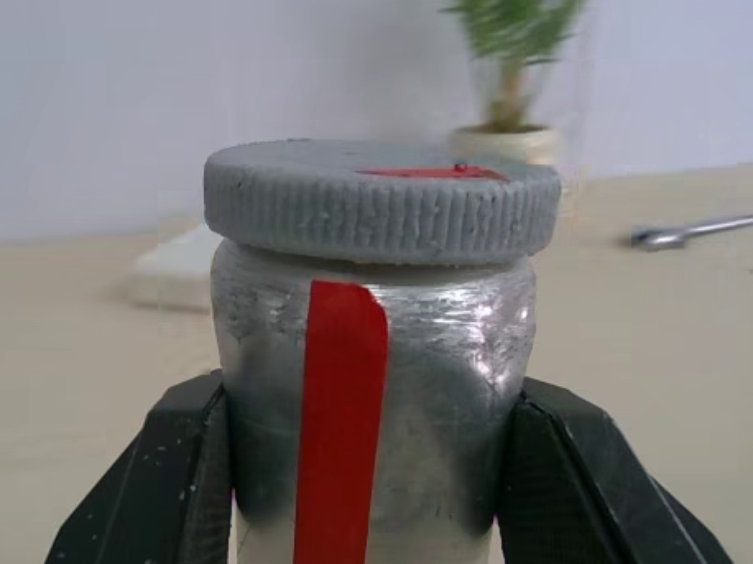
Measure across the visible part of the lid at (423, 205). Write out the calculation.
Actual span ≈ 4.1 cm
Opposite edges: (205, 195), (556, 212)
Span in the image = sqrt((556 - 205)^2 + (212 - 195)^2) = 351 px
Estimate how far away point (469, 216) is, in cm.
6.7
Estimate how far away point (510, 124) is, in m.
0.570
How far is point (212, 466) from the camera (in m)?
0.075
